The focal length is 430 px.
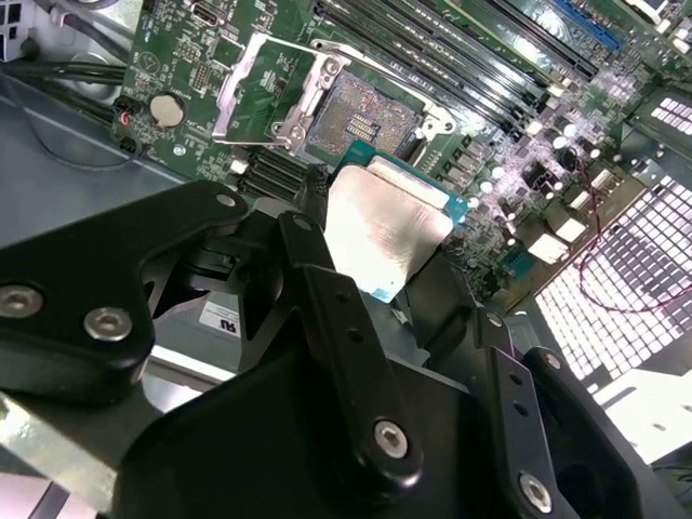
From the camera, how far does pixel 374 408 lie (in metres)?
0.064

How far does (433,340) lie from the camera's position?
13.2 cm

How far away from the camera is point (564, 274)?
0.293 metres

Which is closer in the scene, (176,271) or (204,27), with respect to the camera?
(176,271)

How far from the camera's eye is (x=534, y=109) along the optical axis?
25.3 centimetres

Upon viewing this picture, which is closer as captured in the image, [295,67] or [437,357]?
[437,357]

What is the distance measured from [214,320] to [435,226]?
13.2cm

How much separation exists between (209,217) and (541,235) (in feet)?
0.834

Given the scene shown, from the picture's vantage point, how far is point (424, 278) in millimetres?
152

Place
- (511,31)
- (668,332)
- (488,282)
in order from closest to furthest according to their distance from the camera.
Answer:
(668,332) → (511,31) → (488,282)

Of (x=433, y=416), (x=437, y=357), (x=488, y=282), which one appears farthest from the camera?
(x=488, y=282)

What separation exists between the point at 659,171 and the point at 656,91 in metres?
0.048

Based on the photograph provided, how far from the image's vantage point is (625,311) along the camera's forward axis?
0.237 m

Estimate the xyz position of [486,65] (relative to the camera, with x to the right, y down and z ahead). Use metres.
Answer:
(0.083, -0.113, 0.250)

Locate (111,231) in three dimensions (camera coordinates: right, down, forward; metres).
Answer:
(-0.042, -0.005, 0.077)

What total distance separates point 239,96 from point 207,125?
0.030 metres

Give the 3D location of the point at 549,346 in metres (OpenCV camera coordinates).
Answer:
(0.133, 0.058, 0.275)

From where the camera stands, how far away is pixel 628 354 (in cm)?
22.5

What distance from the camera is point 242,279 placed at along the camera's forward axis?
0.107m

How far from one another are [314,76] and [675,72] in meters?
0.190

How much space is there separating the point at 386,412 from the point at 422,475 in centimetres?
1.2

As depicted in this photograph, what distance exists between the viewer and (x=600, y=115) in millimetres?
268

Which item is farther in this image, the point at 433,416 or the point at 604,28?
the point at 604,28
